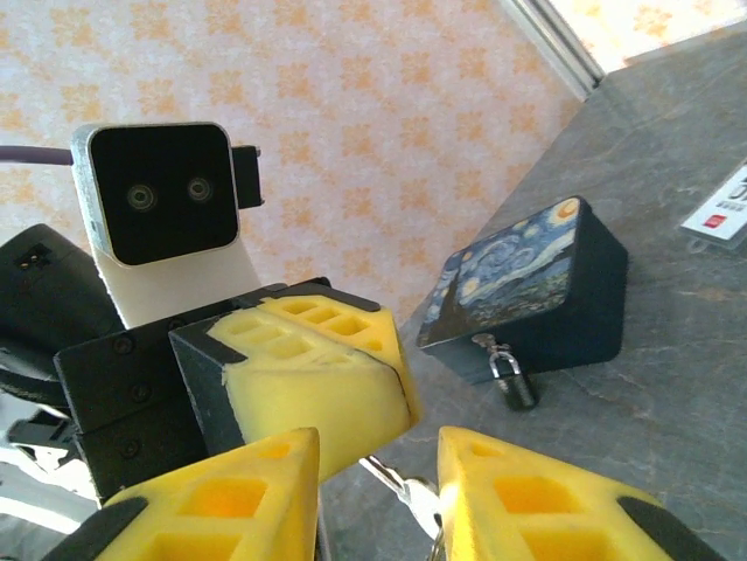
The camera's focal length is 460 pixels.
Sweeping sideways from the photo's centre, which direction gets you to the blue Starry Night box at <525, 286> before you hit the edge, left or right? -> right
If you push the tiny dark padlock at <514, 381> sideways from its left side, as seen from the camera, does it move toward the gripper or away from the gripper? -> away from the gripper
Sorting detections by x ascending, would the white-and-black card at <724, 210> come before or after an object sitting exactly at the image centre? -> after
After turning this image a quarter turn clockwise, is the tiny dark padlock at <514, 381> above or below the white-and-black card at <724, 210>? -> above
